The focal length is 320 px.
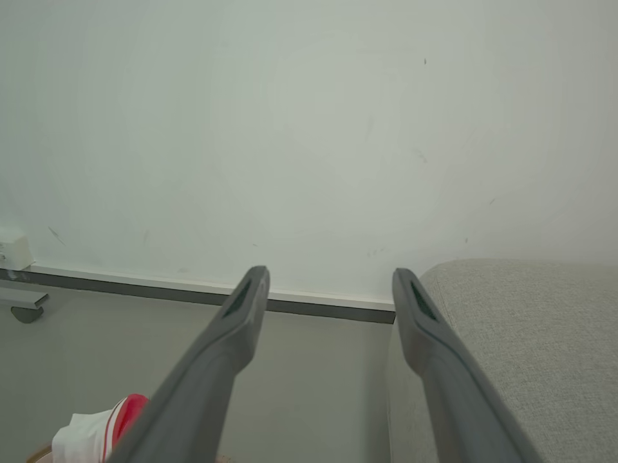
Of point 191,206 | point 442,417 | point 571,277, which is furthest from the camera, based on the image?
point 191,206

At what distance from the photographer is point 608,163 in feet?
1.81

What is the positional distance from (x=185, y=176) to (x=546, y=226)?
2.604ft

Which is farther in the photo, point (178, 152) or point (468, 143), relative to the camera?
point (178, 152)

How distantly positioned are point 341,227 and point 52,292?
84.5cm

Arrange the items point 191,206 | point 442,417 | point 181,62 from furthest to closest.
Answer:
point 191,206 → point 181,62 → point 442,417

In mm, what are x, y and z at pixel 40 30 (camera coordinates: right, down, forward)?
(-525, -394, 649)

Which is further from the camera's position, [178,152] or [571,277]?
[178,152]

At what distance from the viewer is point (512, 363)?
261 mm

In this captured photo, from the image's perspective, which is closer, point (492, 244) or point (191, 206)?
point (492, 244)

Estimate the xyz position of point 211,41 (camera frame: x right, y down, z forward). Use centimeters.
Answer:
(-17.7, -34.6, 60.6)

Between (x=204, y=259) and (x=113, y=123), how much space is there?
1.156 ft

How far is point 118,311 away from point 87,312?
3.12 inches

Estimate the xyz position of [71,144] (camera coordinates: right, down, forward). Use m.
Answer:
(-0.531, -0.194, 0.743)

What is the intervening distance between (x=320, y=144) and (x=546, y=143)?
433mm

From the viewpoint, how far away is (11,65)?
27.17 inches

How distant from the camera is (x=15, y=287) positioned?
89.6 centimetres

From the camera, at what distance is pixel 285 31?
22.72 inches

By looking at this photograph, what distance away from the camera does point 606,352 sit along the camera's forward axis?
0.24 metres

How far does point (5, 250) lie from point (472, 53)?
1.18 metres

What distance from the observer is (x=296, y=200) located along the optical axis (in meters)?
0.70

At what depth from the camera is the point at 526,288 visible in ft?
1.13

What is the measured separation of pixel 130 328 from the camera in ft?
2.58
